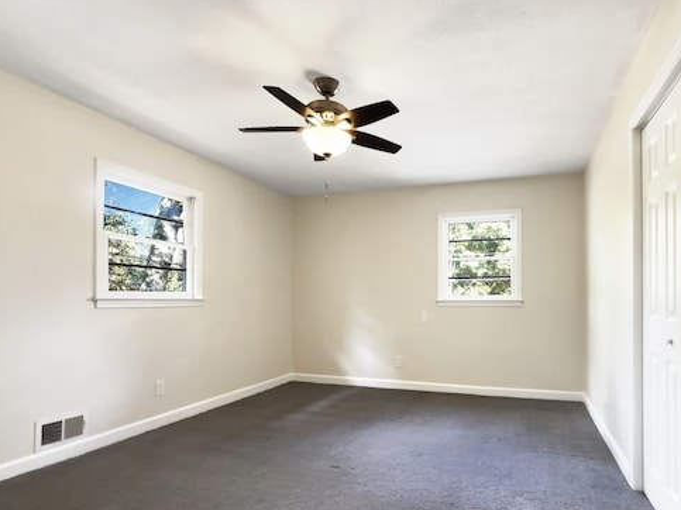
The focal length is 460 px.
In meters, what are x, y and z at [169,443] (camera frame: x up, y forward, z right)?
(-1.43, 3.66, -1.29)

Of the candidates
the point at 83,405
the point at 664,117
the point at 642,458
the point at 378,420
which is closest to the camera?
the point at 664,117

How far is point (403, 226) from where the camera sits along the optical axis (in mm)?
5654

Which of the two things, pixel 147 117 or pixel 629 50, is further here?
pixel 147 117

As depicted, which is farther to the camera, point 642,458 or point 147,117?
point 147,117

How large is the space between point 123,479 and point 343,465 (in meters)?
1.35

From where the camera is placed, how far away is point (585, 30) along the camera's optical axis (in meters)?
2.20

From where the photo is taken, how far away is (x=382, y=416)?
4.33 m

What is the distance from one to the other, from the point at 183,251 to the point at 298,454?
2249 millimetres

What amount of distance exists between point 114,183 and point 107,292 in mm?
871

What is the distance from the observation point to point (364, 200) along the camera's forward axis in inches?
232

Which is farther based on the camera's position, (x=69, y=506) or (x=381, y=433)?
(x=381, y=433)

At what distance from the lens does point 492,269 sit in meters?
5.26

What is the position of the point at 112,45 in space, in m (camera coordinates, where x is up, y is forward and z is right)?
(1.15, 2.58, -1.24)

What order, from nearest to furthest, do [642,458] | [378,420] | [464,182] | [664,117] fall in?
[664,117]
[642,458]
[378,420]
[464,182]

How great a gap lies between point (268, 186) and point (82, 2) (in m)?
3.55

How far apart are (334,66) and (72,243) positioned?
2230mm

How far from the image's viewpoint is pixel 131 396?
3854 millimetres

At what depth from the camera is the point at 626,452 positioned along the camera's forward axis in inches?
107

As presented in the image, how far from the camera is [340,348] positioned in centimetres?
594

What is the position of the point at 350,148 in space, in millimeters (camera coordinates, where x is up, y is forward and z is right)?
(986, 4192, 102)

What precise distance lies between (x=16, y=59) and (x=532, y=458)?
13.6ft

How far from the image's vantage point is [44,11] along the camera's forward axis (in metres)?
2.30
